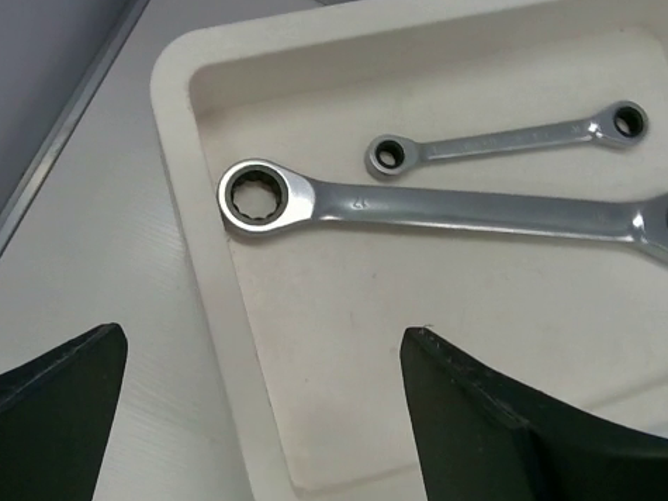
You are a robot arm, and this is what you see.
> Please tell me whether the spot at (260, 352) or the spot at (528, 13) is farther from the camera.
spot at (528, 13)
> From the camera's point of view, which is nearer: the spot at (162, 245) or the spot at (596, 228)?
spot at (596, 228)
> which is nearer, the spot at (390, 180) or the spot at (198, 64)
spot at (198, 64)
> Straight-line distance, the spot at (528, 13) to the spot at (10, 477)? Report lengths in centimetres. Digits only.
25.7
> depth from camera for the spot at (10, 477)
Report lengths in centimetres. Digits only.
8.3
> Measure the spot at (260, 352) to the spot at (162, 245), straight line. Report lengths in centimetres. Digits only.
26.8
